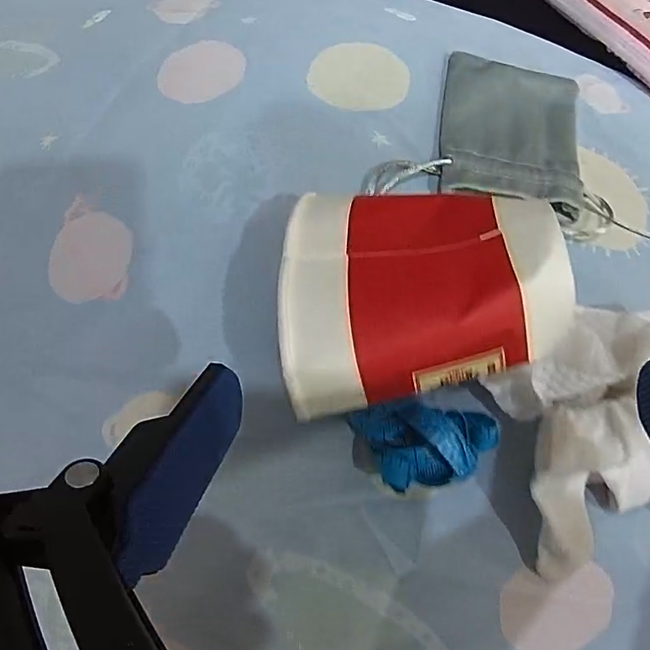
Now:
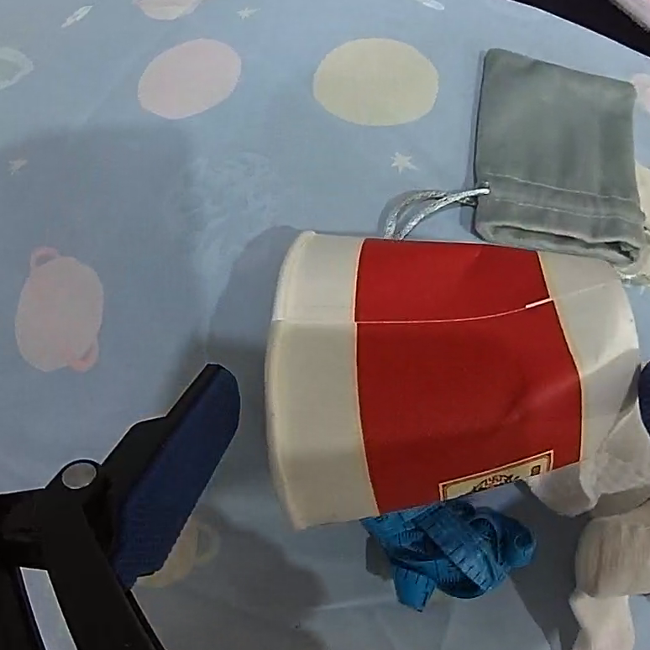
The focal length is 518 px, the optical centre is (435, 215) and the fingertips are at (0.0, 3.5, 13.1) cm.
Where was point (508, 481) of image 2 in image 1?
[470, 378]
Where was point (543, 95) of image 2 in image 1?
[498, 89]
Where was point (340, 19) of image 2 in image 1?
[328, 27]
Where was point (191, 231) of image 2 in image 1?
[207, 190]
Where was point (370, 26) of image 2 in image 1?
[353, 33]
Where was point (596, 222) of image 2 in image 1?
[541, 187]
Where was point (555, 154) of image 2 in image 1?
[507, 135]
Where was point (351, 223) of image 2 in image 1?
[340, 185]
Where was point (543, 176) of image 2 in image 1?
[497, 151]
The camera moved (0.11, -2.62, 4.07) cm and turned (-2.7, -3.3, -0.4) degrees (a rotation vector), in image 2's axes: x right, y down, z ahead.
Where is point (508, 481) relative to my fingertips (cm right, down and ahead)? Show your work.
Same point in image 1: (470, 378)
Lens distortion: too large to triangulate
Depth by eye: about 10.4 cm
Right of the camera: about 1.6 cm
Down from the camera: about 6.0 cm
Offset = (right, down, depth) - fingertips = (1.6, 6.0, 10.4) - (0.0, 3.5, 13.1) = (1.6, 2.5, -2.7) cm
Between the fingers? maybe
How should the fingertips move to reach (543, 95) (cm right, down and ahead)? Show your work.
Same point in image 1: (498, 89)
Lens distortion: small
Without the rotation = (498, 89) rotated by (2.7, 3.3, 0.4) degrees = (531, 62)
Shift in y = 62 - 95 = -33 px
Pixels from centre = 62 - 215 = -153 px
Depth = (focal length * move down - pixels from centre * move ahead) / shift = (518 * (-2.62) - (-153) * 4.07) / (-33) = (-1357.16 - (-622.71)) / (-33) = -734.45 / (-33) = 22.3 cm
Right of the camera: about 4.8 cm
Down from the camera: about -5.3 cm
Offset = (right, down, depth) - fingertips = (4.8, -5.3, 22.3) - (0.0, 3.5, 13.1) = (4.8, -8.8, 9.2) cm
Between the fingers? no
